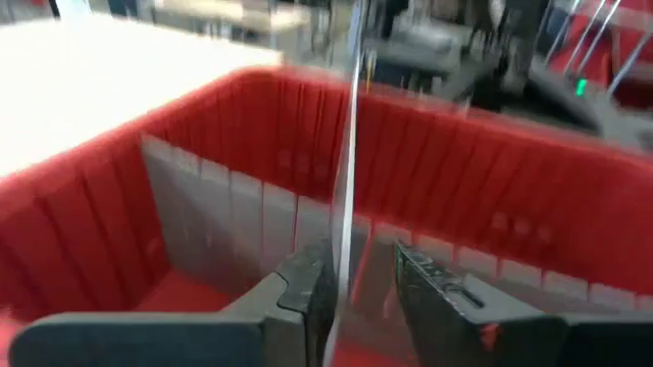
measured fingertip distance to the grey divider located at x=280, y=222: 17.9cm
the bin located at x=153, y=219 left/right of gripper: left
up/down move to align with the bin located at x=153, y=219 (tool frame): down 8.6cm
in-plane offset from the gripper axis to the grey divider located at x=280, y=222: left 5.2cm, then down 6.9cm
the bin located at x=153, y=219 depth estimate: 32.4cm
